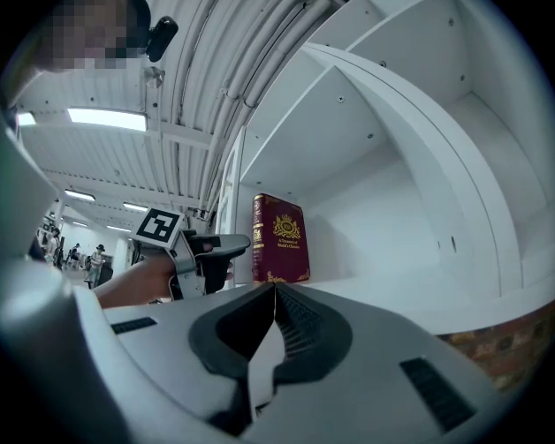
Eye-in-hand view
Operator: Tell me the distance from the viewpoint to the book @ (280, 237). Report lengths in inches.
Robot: About 12.7 in from the camera.
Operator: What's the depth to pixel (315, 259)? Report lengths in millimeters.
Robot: 411 mm or so.
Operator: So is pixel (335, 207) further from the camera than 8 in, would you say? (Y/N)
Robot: Y.
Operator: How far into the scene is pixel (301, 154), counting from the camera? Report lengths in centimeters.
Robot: Maybe 31.1 cm.
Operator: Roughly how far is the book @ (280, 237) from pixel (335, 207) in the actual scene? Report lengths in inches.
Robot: Approximately 7.5 in.
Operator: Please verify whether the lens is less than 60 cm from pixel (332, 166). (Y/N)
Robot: Y.
